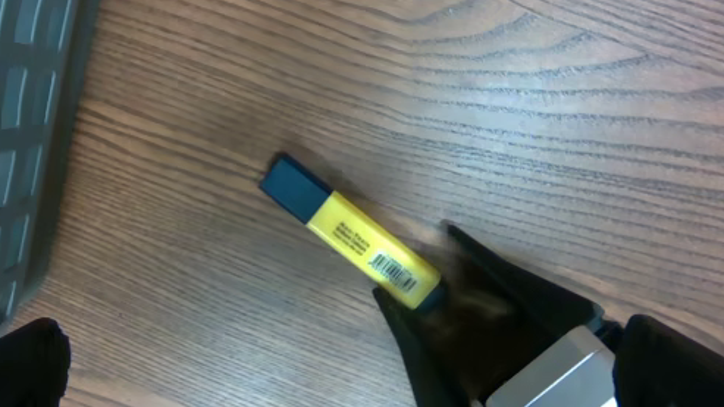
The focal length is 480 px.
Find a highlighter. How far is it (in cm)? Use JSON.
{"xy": [316, 204], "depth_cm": 25.2}
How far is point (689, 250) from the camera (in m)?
0.253
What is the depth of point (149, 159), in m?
0.274
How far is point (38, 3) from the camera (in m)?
0.197
